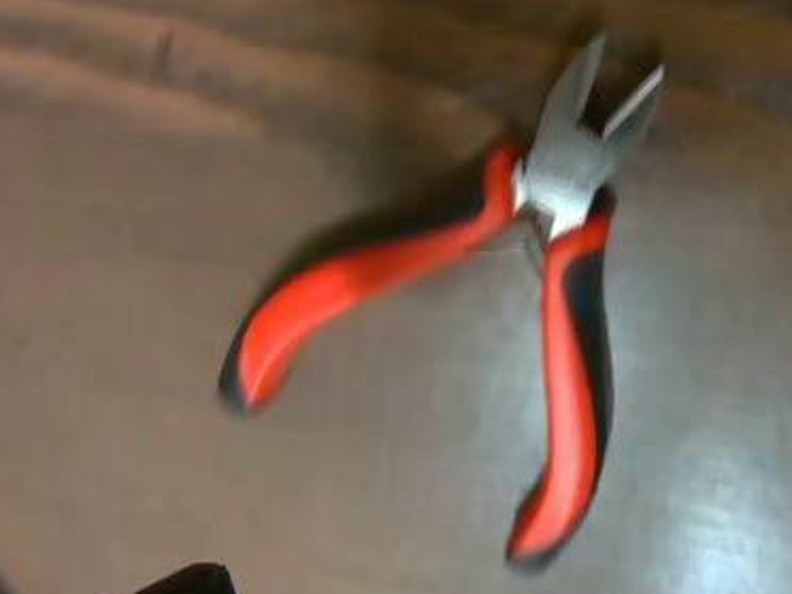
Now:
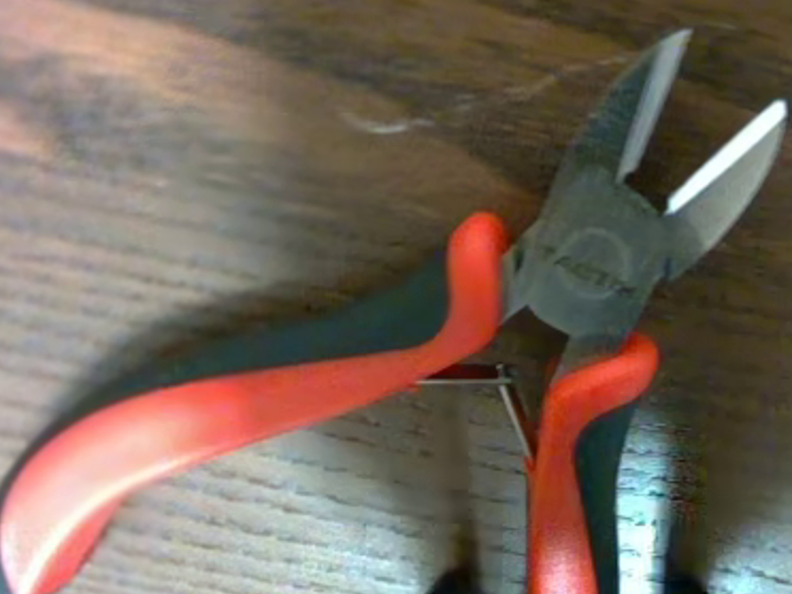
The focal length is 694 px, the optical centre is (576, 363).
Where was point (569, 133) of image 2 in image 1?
[547, 97]
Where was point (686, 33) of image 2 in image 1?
[611, 38]
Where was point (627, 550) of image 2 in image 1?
[611, 369]
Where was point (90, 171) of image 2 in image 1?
[283, 145]
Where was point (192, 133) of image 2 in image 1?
[339, 118]
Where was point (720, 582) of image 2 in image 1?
[674, 390]
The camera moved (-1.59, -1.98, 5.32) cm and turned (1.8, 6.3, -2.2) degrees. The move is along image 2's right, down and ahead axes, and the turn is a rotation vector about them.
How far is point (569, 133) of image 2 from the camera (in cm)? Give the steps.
In image 1: (547, 97)
Lens distortion: small
Corrected for the turn = (547, 97) rotated by (-1.8, -6.3, 2.2) degrees = (481, 117)
Shift in x = 481 - 569 = -88 px
Pixels from centre = 481 - 576 = -95 px
Depth = (focal length * move right - pixels from centre * move ahead) / shift = (694 * (-1.59) - (-95) * 5.32) / (-88) = (-1103.46 - (-505.4)) / (-88) = -598.06 / (-88) = 6.8 cm
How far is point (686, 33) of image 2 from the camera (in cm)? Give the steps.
In image 1: (611, 38)
Lens distortion: small
Corrected for the turn = (611, 38) rotated by (-1.8, -6.3, 2.2) degrees = (547, 64)
Shift in x = 547 - 686 = -139 px
Pixels from centre = 547 - 576 = -29 px
Depth = (focal length * move right - pixels from centre * move ahead) / shift = (694 * (-1.59) - (-29) * 5.32) / (-139) = (-1103.46 - (-154.28)) / (-139) = -949.18 / (-139) = 6.8 cm
